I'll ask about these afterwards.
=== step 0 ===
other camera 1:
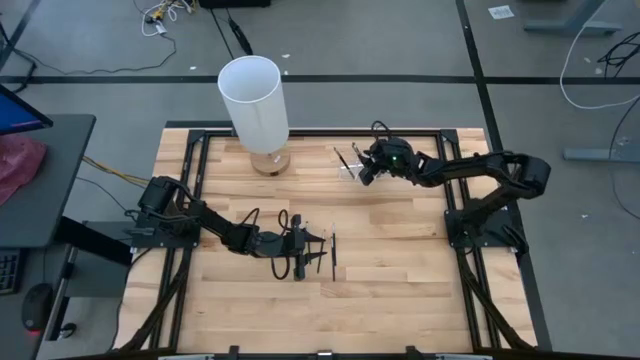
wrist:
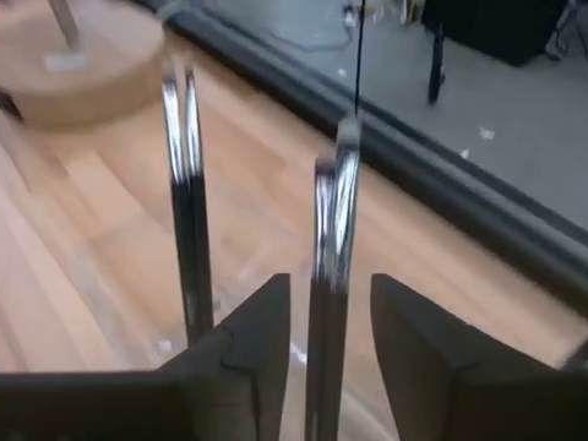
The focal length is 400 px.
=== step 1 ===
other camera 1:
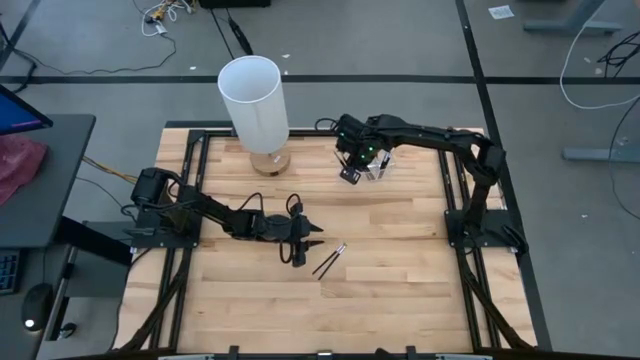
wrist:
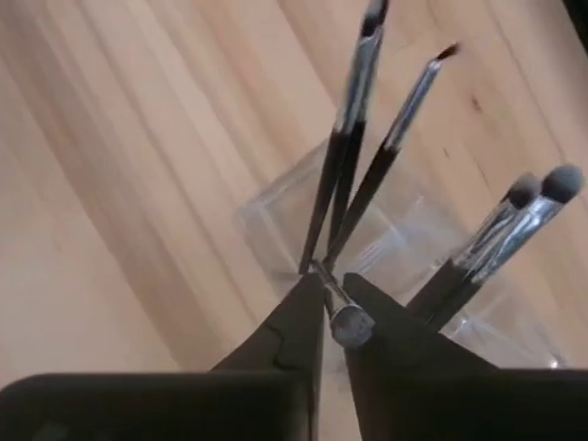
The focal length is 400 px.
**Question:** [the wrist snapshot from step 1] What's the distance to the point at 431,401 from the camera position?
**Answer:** 5.4 centimetres

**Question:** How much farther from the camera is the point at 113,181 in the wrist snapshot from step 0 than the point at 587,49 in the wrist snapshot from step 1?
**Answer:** 5.5 centimetres

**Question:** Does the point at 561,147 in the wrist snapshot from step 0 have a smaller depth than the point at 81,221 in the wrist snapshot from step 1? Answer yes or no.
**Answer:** no

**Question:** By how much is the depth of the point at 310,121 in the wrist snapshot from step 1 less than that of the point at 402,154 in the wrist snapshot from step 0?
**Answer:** 4.7 centimetres

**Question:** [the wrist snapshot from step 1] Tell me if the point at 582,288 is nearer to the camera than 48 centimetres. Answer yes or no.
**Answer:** yes

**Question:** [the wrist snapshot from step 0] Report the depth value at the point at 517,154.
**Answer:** 155.4 centimetres

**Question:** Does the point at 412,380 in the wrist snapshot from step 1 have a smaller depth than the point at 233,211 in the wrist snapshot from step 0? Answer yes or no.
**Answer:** yes

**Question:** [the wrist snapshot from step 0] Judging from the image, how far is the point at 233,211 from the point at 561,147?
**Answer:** 175.5 centimetres

